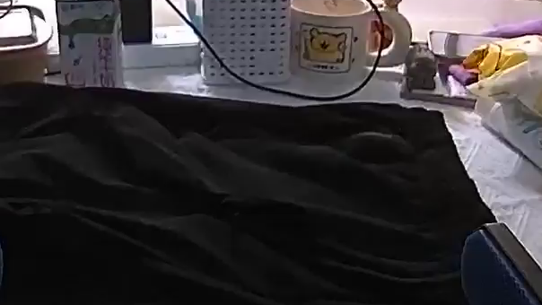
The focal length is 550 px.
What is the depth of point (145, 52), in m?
0.662
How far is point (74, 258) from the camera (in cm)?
32.6
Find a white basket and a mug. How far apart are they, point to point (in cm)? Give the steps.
White basket: at (244, 20), depth ≈ 59.1 cm
Mug: at (338, 36), depth ≈ 60.4 cm
Difference across the image ≈ 10.6 cm
Depth difference = 60.4 - 59.1 = 1.3 cm
Distance = √(difference across the image² + depth difference²) = √(10.6² + 1.3²) = 10.7 cm
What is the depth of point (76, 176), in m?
0.414
